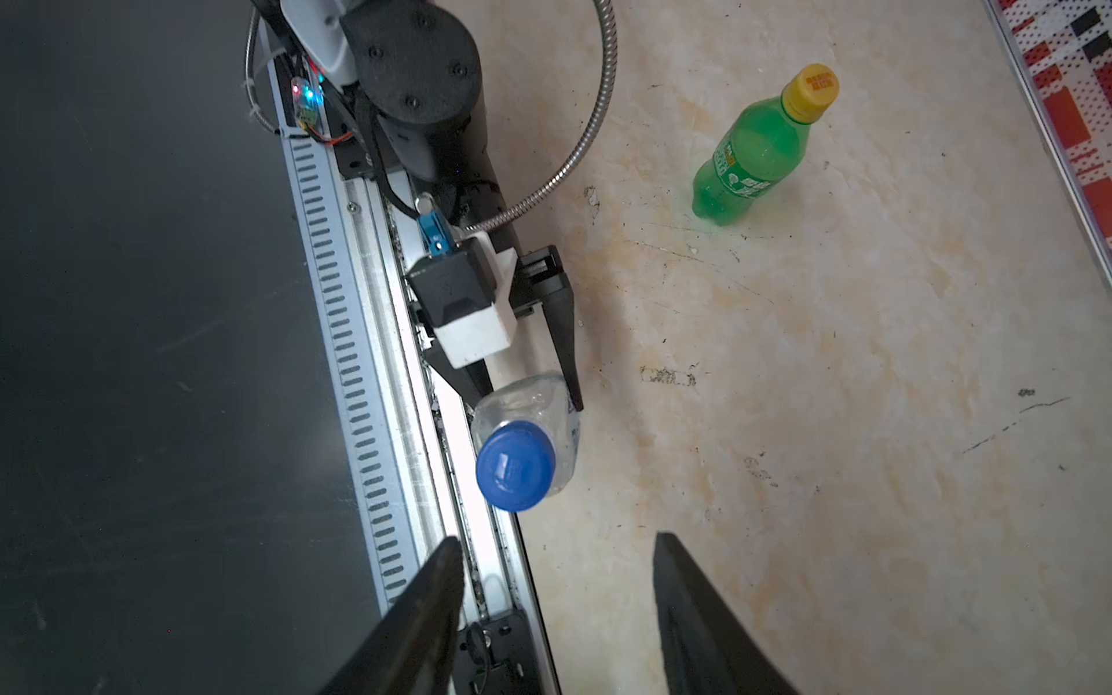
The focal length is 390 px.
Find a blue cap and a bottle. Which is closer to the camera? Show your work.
Blue cap: pixel (515, 464), depth ≈ 15.5 cm
Bottle: pixel (762, 148), depth ≈ 30.8 cm
Depths: 15.5 < 30.8
Answer: blue cap
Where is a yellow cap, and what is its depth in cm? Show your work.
Pixel: (808, 95)
Opposite edges: (794, 77), (826, 108)
Apparent span = √((826 - 794)² + (108 - 77)²) = 45 px
True span ≈ 3.0 cm
Depth = focal length · true span / apparent span = 390 · 3.0 / 45 = 26.0 cm
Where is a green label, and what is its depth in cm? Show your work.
Pixel: (743, 184)
Opposite edges: (716, 150), (761, 194)
Apparent span = √((761 - 716)² + (194 - 150)²) = 63 px
True span ≈ 5.3 cm
Depth = focal length · true span / apparent span = 390 · 5.3 / 63 = 32.8 cm
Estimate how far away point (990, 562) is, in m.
0.394
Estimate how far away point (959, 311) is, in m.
0.428
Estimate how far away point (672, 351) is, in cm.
39.7
